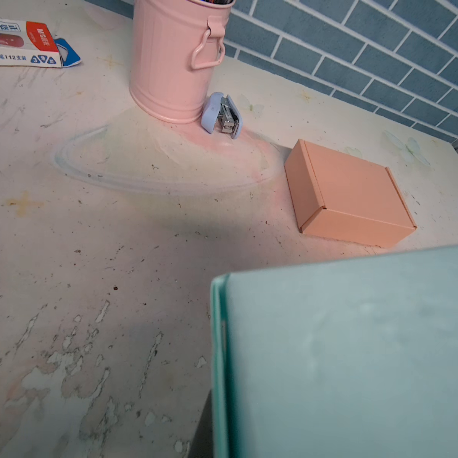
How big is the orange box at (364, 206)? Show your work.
Physical size ≈ 17.0 cm
Endpoints: (287, 181), (414, 223)
Size in pixels = √((414 − 287)² + (223 − 181)²) = 134 px
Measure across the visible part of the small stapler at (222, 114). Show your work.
Physical size ≈ 4.9 cm
Endpoints: (203, 110), (241, 119)
Size in pixels = √((241 − 203)² + (119 − 110)²) = 39 px
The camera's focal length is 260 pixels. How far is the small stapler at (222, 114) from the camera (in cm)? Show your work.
Distance = focal length × physical size ÷ size in pixels = 260 × 4.9 ÷ 39 = 32.7 cm
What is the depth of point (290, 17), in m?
0.429
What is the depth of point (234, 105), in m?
0.331
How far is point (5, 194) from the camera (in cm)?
20.7
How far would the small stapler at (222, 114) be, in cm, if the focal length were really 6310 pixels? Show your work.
Distance = focal length × physical size ÷ size in pixels = 6310 × 4.9 ÷ 39 = 792.8 cm
